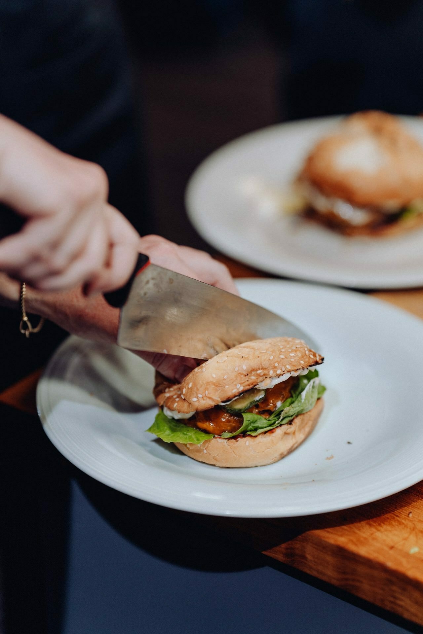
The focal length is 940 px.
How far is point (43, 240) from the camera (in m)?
0.479
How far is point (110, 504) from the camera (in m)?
0.651
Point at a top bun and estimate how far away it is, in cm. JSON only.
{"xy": [238, 372], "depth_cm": 62.4}
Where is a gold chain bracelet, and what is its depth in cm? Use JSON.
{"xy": [24, 317], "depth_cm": 63.8}
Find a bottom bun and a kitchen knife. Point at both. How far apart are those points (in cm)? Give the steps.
Bottom bun: at (255, 443), depth ≈ 62.0 cm
Kitchen knife: at (189, 314), depth ≈ 62.7 cm
Difference across the image ≈ 9.6 cm
Depth difference = 62.7 − 62.0 = 0.7 cm
Straight-line distance = √(difference across the image² + depth difference²) = √(9.6² + 0.7²) = 9.6 cm
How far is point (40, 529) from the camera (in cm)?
65.4
